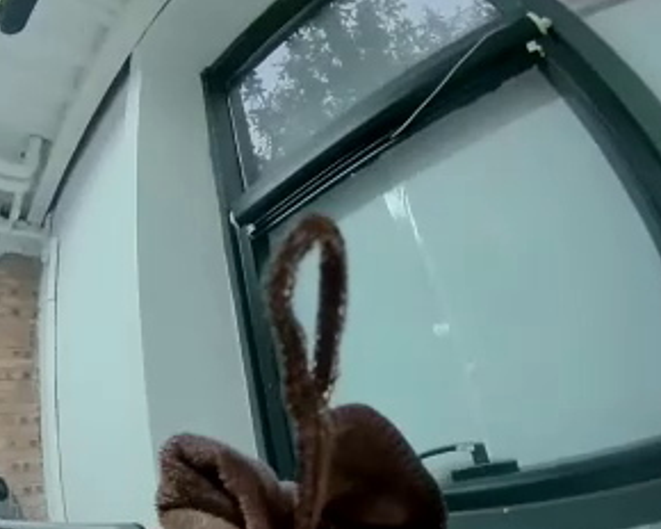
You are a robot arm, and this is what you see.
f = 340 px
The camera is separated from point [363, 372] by 0.726 metres.
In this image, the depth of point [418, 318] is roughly 0.699 metres.
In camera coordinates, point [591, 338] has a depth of 0.519 metres.
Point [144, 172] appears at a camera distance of 0.834 metres.
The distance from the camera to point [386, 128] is 0.821 metres.
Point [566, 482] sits 0.408 metres from the camera.
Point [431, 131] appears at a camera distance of 0.802 metres.
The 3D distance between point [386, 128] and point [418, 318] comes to 0.436 metres.
